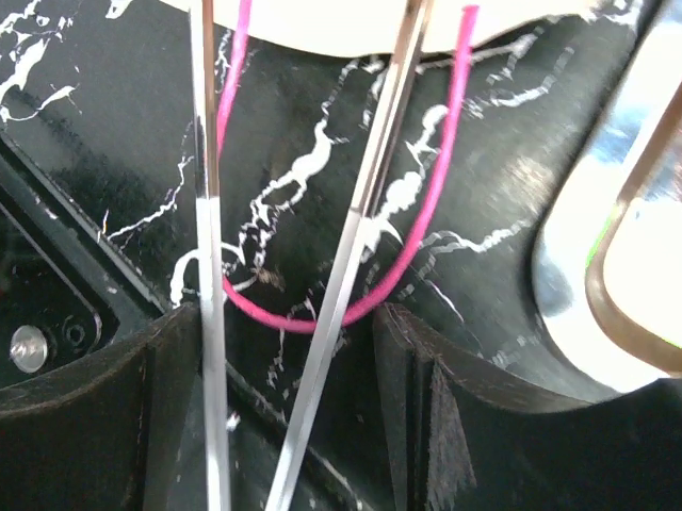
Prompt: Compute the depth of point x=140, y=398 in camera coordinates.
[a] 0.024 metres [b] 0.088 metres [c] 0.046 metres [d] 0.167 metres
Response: b

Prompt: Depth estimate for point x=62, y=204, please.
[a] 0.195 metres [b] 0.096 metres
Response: a

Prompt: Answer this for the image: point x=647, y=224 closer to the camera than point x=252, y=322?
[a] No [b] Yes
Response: b

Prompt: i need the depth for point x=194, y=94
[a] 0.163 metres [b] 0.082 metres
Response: a

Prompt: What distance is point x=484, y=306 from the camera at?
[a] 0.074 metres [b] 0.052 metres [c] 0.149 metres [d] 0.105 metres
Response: c

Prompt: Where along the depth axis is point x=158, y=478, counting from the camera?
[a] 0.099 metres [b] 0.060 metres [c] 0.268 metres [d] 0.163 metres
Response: a

